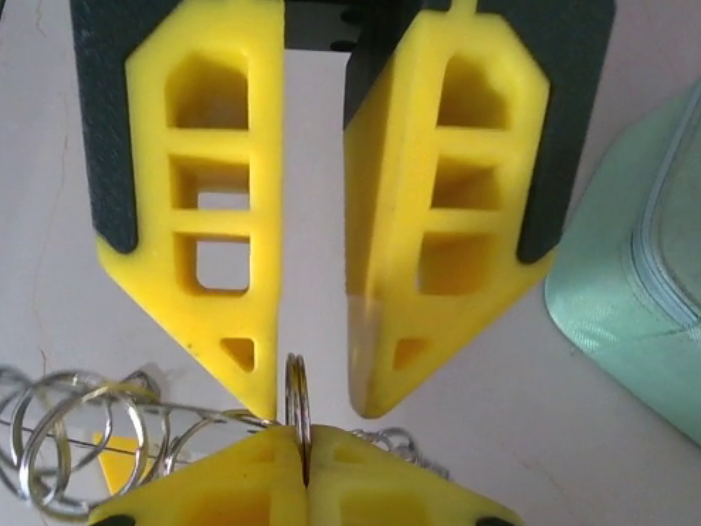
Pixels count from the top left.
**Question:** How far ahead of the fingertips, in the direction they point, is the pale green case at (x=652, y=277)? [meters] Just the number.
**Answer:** 0.200

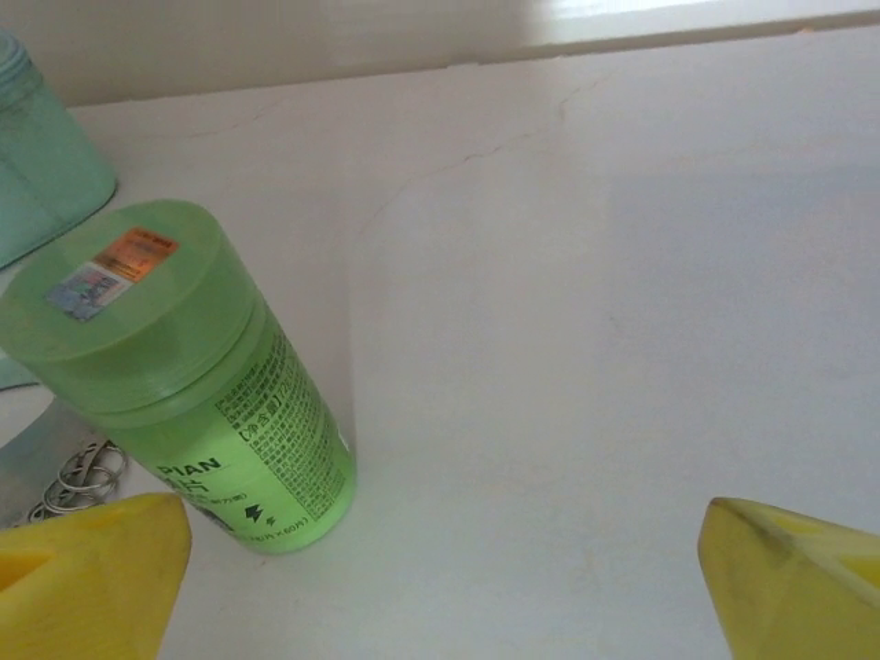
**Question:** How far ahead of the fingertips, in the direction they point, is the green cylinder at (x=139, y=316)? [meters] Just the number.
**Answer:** 0.022

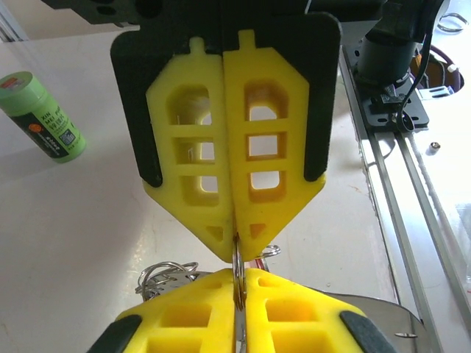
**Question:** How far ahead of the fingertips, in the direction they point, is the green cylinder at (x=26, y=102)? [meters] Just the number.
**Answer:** 0.244

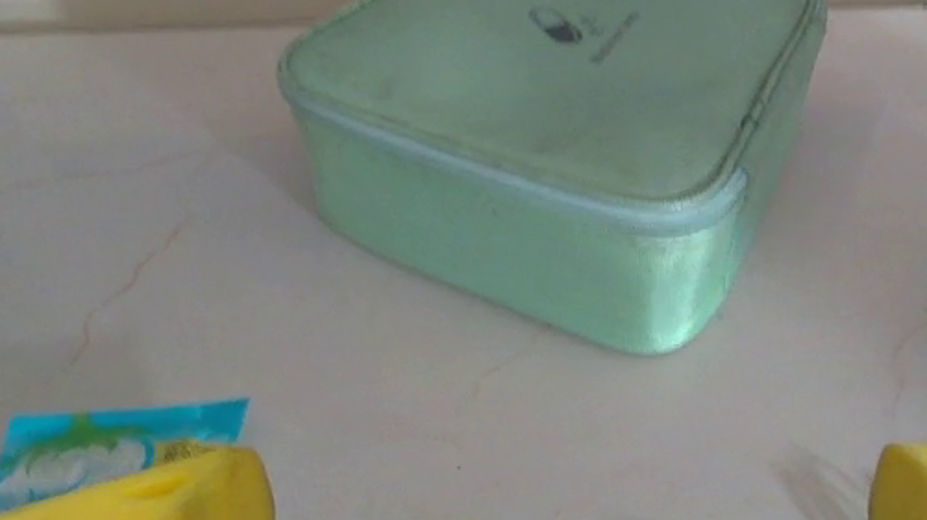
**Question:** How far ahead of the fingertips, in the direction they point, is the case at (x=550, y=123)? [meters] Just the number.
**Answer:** 0.233

